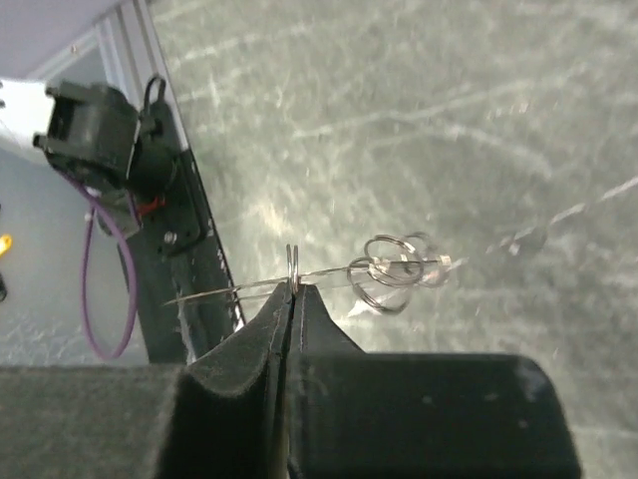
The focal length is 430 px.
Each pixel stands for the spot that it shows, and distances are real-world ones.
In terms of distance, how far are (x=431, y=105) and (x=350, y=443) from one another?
1.392 ft

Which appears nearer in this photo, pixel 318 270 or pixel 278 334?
pixel 278 334

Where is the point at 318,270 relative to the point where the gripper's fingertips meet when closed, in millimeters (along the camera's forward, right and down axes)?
(270, 6, 12)

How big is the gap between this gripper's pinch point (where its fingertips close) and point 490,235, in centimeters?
27.0

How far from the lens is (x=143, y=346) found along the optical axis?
468 mm

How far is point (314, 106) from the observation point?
0.46m

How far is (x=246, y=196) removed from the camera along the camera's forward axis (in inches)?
18.40

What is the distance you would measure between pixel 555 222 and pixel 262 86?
0.33 meters

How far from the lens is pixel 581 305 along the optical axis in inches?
13.21

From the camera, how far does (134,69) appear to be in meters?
0.57

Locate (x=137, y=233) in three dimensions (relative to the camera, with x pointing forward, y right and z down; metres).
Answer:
(0.503, -0.213, -0.008)

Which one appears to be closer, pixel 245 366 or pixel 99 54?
pixel 245 366

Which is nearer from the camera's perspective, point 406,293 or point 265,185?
point 406,293

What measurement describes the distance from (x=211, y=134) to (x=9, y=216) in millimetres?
333

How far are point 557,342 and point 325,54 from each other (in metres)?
0.36

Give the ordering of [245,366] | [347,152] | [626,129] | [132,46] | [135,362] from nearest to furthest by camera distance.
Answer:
[245,366], [626,129], [347,152], [135,362], [132,46]

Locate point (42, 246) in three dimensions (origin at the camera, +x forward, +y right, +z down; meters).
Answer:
(0.558, -0.362, 0.010)

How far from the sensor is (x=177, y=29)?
56.2cm

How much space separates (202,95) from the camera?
52.1 centimetres

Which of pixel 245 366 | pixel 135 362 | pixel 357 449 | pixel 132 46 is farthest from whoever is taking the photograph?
pixel 132 46

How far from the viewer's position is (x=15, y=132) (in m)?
0.35

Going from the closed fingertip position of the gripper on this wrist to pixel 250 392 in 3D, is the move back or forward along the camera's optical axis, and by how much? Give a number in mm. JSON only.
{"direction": "back", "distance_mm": 103}

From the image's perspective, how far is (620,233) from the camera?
0.34 m

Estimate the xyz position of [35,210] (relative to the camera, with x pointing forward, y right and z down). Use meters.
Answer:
(0.579, -0.385, -0.040)

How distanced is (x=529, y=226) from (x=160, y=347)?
1.247ft

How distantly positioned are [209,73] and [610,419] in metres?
0.53

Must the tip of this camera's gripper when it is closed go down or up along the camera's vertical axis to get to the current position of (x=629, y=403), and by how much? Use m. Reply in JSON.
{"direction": "down", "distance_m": 0.101}
